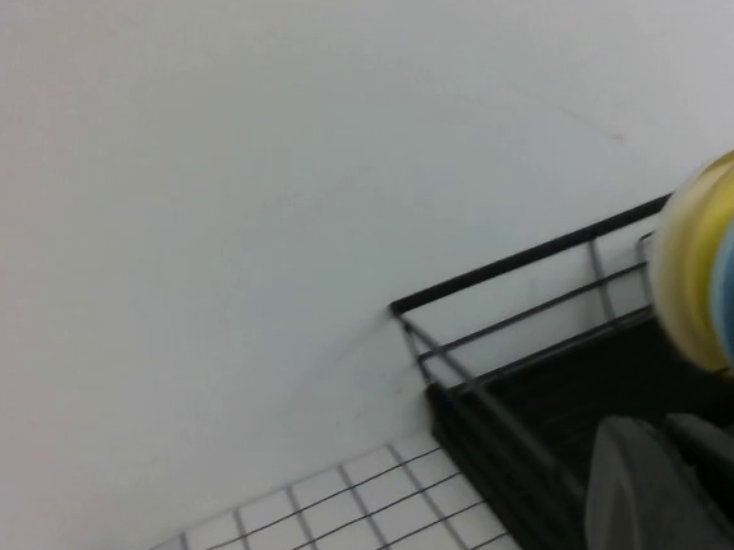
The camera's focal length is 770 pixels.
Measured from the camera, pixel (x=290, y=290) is 0.567 m away.
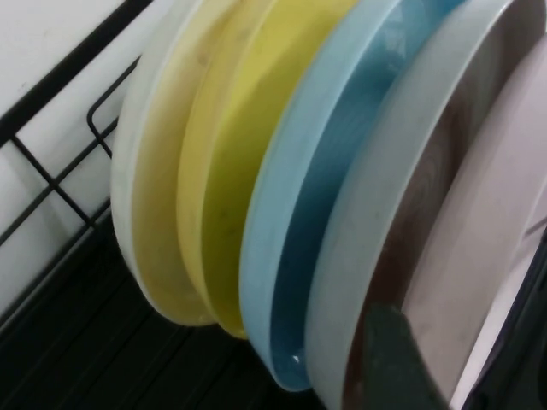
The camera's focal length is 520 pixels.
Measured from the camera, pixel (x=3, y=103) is 0.270 m away.
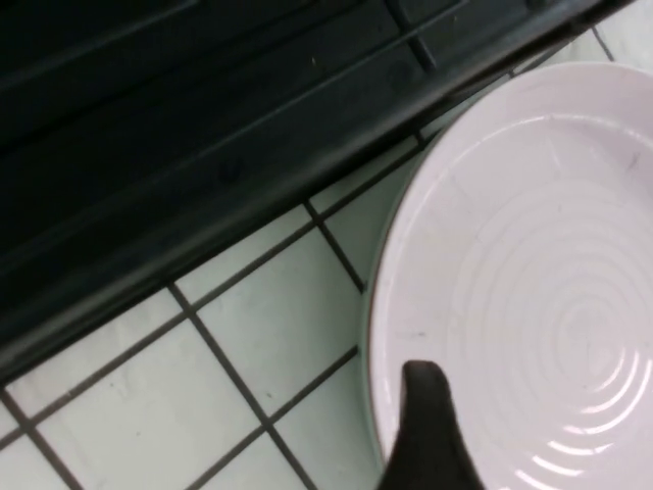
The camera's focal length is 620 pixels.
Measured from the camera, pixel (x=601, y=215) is 0.292 m away.
